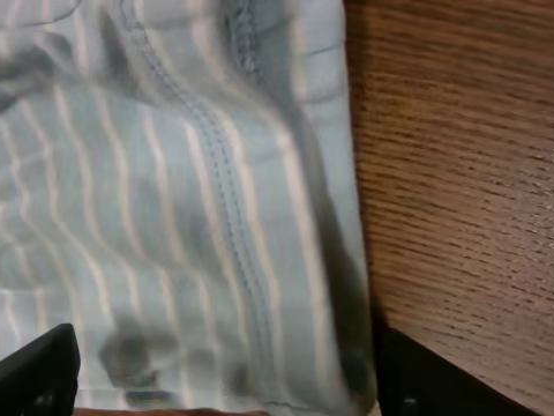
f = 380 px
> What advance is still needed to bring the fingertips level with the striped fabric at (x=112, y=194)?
17 mm from the fingertips.
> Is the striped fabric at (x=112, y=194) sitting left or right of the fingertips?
Left, no doubt.
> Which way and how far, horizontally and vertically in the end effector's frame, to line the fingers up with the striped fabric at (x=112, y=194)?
It's 31 mm left and 34 mm up in the gripper's frame.
